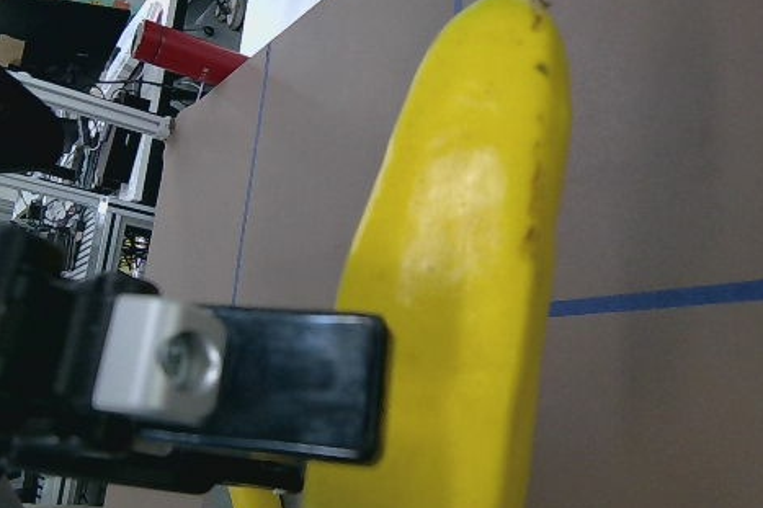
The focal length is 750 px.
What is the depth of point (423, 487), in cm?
13.2
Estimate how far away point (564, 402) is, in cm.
45.5
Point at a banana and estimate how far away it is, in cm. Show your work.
Location: (451, 257)
Opposite edges: (340, 289), (545, 318)
Apparent span = sqrt((545 - 340)^2 + (318 - 289)^2) = 207 px
Real span: about 4.2 cm
Depth = focal length * real span / apparent span = 750 * 4.2 / 207 = 15.2 cm
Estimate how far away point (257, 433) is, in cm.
9.9
